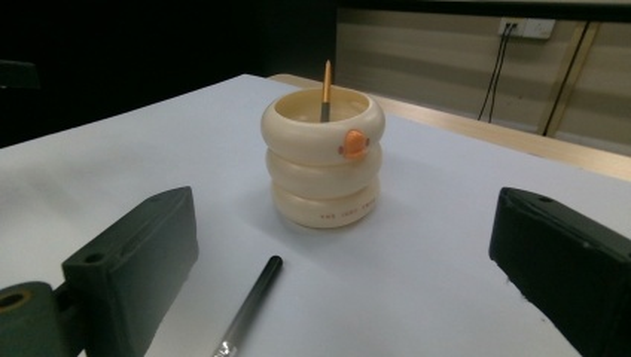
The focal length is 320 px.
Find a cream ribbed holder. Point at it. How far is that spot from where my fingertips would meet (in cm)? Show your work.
Where the fingertips would meet: pixel (340, 196), depth: about 11.2 cm
Cream ribbed holder: pixel (323, 158), depth: about 23.7 cm
Forward = object depth - fingertip depth = 23.7 - 11.2 = 12.5 cm
Right of the fingertips: about -0.3 cm
Down from the fingertips: about -2.1 cm
Total distance = sqrt(forward^2 + right^2 + down^2) = sqrt(12.5^2 + (-0.3)^2 + (-2.1)^2) = 12.7 cm
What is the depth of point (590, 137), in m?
1.238
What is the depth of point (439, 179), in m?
0.338
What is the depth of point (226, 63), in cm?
101.5
